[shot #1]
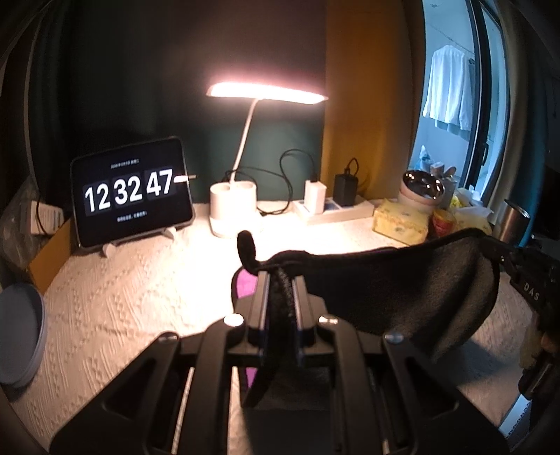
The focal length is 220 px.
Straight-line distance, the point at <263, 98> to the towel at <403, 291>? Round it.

39 centimetres.

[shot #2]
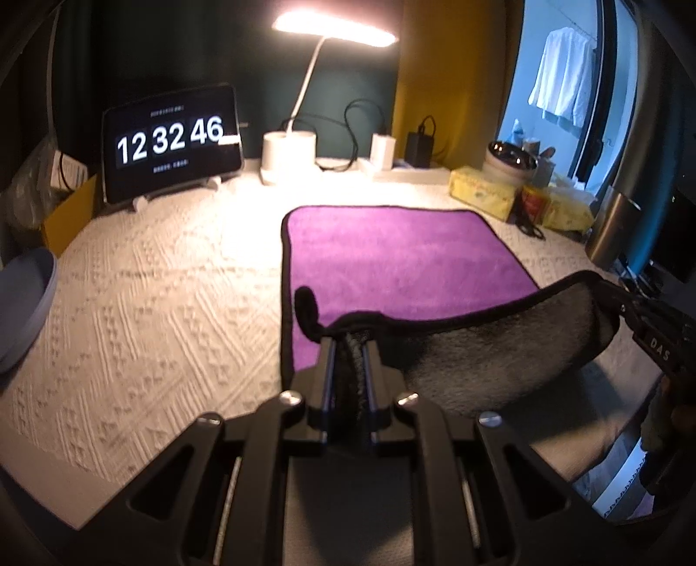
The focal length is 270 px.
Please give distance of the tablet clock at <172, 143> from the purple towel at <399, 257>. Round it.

40 centimetres.

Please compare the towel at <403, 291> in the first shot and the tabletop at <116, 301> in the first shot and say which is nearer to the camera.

The towel.

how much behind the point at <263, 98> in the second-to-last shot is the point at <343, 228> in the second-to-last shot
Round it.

7 centimetres.

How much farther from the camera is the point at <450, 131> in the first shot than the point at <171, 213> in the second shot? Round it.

105 centimetres.

